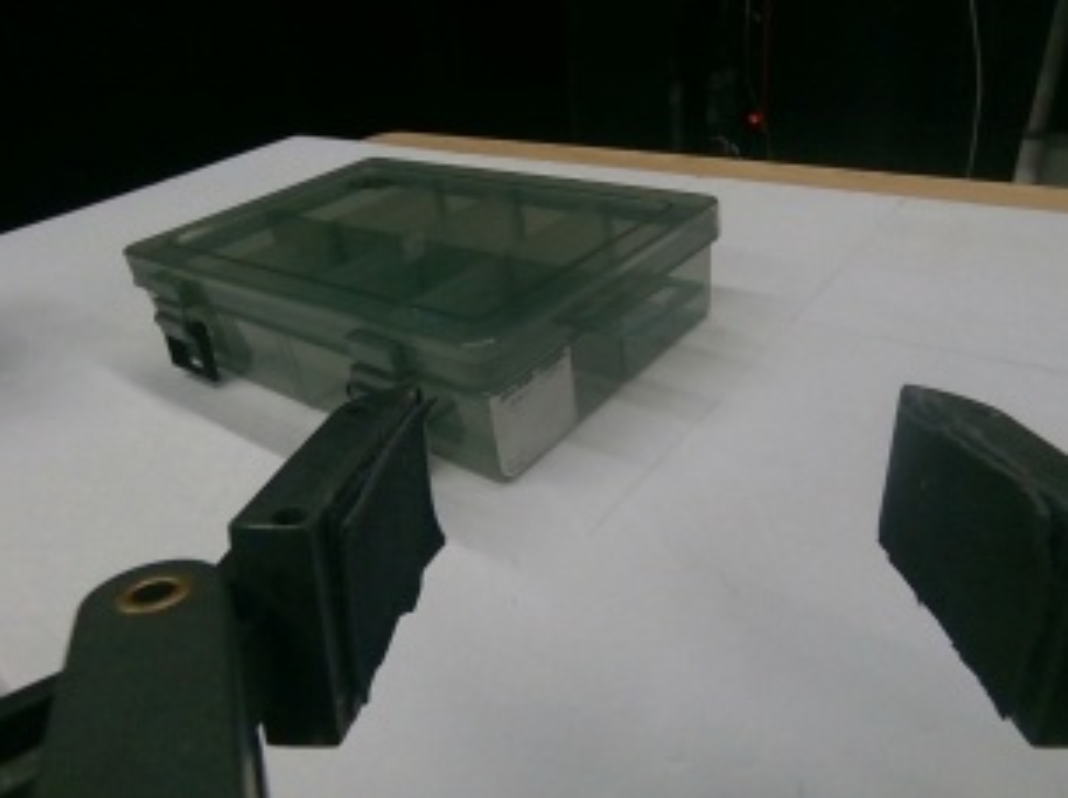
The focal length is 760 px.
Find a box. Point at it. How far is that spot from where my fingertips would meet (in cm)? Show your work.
Where the fingertips would meet: pixel (656, 478), depth ≈ 11.2 cm
Box: pixel (498, 288), depth ≈ 23.7 cm
Forward = object depth - fingertip depth = 23.7 - 11.2 = 12.5 cm
Right of the fingertips ≈ -3.9 cm
Down from the fingertips ≈ -5.0 cm
Straight-line distance = sqrt(forward^2 + right^2 + down^2) = sqrt(12.5^2 + (-3.9)^2 + (-5.0)^2) = 14.0 cm
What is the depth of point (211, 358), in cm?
28.4
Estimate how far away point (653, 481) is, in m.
0.219
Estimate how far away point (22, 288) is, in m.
0.397
